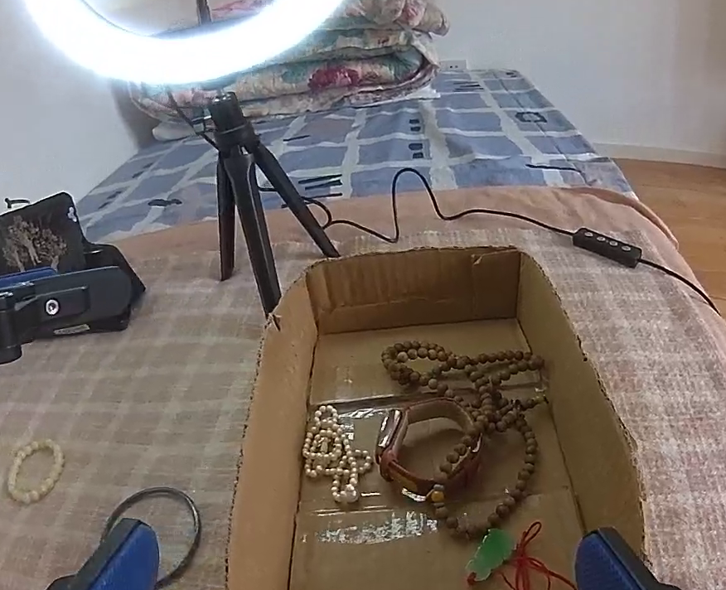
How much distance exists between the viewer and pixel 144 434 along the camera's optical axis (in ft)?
1.105

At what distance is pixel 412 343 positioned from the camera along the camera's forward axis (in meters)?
0.356

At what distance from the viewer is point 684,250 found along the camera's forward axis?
1.069 meters

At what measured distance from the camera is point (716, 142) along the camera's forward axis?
58.26 inches

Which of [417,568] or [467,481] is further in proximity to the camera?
[467,481]

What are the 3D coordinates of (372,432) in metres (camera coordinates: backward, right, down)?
(-0.305, 0.006, 0.084)

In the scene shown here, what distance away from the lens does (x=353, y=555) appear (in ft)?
0.773

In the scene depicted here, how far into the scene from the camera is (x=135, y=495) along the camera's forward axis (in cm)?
28.7

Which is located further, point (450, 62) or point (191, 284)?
point (450, 62)

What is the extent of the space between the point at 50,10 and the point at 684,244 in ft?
4.267

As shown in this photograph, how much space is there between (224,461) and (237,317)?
0.164 m

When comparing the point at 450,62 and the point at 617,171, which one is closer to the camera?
the point at 617,171

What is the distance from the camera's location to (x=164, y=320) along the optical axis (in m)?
0.460

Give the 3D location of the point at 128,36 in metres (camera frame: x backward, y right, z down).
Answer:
(-0.317, -0.170, -0.200)

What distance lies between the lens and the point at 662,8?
127.0 centimetres

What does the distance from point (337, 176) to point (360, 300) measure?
41.3 centimetres

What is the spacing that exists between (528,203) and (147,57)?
1.381 ft

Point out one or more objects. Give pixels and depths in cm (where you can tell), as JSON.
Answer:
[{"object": "dark thin bangle", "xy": [185, 522]}, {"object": "shallow cardboard box", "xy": [268, 431], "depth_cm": 26.3}, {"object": "cream bead bracelet", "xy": [36, 470]}, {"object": "wooden bead necklace", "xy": [467, 373]}, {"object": "pearl strand", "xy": [334, 456]}, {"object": "brown-strap watch", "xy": [425, 456], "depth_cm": 28.3}]
